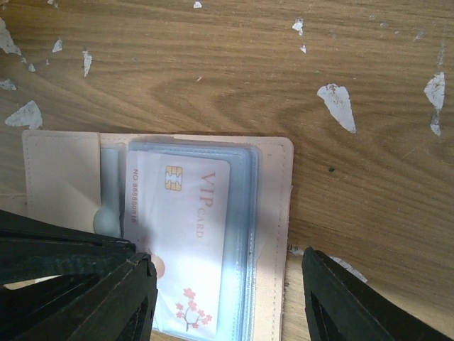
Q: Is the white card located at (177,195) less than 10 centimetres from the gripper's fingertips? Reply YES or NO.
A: YES.
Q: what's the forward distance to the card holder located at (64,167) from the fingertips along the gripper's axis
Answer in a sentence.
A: In the gripper's forward direction, the gap from the tips to the card holder located at (64,167) measures 7.5 centimetres.
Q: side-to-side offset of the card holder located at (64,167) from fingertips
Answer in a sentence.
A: To be in line with the card holder located at (64,167), the fingertips should slide 9.7 centimetres to the left.
